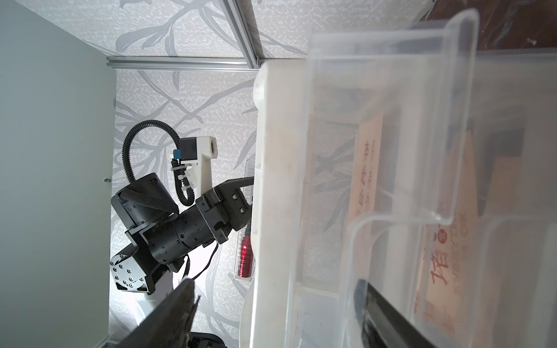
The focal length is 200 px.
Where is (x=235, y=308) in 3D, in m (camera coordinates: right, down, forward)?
(-0.135, 0.465, 0.728)

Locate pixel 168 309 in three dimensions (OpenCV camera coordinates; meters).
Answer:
(-0.039, 0.047, 0.074)

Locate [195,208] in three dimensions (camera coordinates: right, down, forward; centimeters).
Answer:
(-11.1, 4.4, 28.4)

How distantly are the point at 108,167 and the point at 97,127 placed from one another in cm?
13.9

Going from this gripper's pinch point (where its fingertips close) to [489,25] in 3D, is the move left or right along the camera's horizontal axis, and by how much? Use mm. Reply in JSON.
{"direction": "right", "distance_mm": 265}

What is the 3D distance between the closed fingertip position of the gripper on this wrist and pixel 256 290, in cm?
0.9

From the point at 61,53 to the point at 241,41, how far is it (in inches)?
21.82

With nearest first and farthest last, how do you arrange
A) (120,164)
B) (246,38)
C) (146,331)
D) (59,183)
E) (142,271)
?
(146,331) → (142,271) → (246,38) → (59,183) → (120,164)

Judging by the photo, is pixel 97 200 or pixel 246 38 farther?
pixel 97 200

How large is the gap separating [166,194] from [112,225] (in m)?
0.687

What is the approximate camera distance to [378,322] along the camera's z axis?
0.073 m

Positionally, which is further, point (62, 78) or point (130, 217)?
point (62, 78)

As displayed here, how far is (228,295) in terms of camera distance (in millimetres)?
728

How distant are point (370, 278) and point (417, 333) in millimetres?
33

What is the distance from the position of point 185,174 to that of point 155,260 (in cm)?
12.8

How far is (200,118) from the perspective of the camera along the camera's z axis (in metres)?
0.718

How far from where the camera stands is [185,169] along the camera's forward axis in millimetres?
288

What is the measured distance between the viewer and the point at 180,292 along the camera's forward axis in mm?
83

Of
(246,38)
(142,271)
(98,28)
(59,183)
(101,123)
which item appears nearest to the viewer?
(142,271)

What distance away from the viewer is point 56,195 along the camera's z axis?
0.597m

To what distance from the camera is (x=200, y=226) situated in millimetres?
276

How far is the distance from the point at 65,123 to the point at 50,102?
6.1 centimetres

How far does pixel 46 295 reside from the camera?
0.588 m

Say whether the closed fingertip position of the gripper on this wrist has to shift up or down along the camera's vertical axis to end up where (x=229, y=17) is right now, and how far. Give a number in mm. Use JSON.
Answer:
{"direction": "up", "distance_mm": 375}

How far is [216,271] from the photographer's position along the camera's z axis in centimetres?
72.8

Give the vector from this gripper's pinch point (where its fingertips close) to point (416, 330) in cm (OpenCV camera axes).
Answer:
(4.7, -0.3, -3.1)
